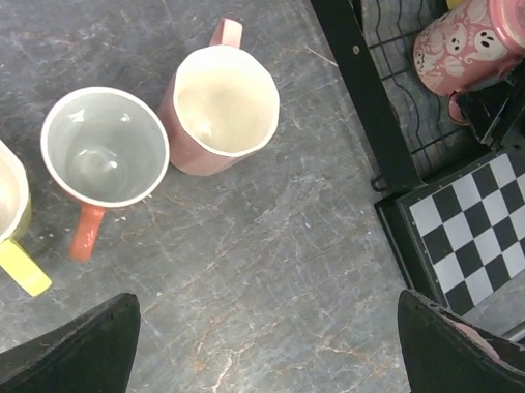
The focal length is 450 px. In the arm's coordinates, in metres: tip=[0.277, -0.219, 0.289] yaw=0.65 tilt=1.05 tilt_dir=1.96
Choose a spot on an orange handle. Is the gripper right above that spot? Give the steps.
Orange handle: pixel (92, 213)
Where the gripper would land: (143, 298)
Error right in the picture ≈ -0.048 m
Error up in the picture ≈ 0.059 m
Picture right, in the arm's axes = (cos(yaw), sin(yaw)) = (cos(0.65), sin(0.65)) = (0.796, 0.605)
Picture up, in the arm's axes = (-sin(yaw), cos(yaw)) = (-0.605, 0.796)
Move = error right × picture right + error up × picture up = -0.048 × (0.796, 0.605) + 0.059 × (-0.605, 0.796) = (-0.074, 0.018) m
Target = tip + move = (0.277, -0.219) + (-0.074, 0.018) = (0.203, -0.201) m
Length of the move = √((-0.074)² + 0.018²) = 0.076 m
Lined up (within 0.02 m)? 0.076 ≥ 0.02, so no
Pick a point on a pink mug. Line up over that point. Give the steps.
Pink mug: pixel (470, 46)
Where the gripper would land: (143, 298)
Error right in the picture ≈ 0.303 m
Error up in the picture ≈ 0.255 m
Picture right, in the arm's axes = (cos(yaw), sin(yaw)) = (cos(0.65), sin(0.65)) = (0.796, 0.605)
Picture up, in the arm's axes = (-sin(yaw), cos(yaw)) = (-0.605, 0.796)
Move = error right × picture right + error up × picture up = 0.303 × (0.796, 0.605) + 0.255 × (-0.605, 0.796) = (0.087, 0.386) m
Target = tip + move = (0.277, -0.219) + (0.087, 0.386) = (0.364, 0.167) m
Length of the move = √(0.087² + 0.386²) = 0.396 m
Lined up before the move (within 0.02 m)? 0.396 ≥ 0.02, so no
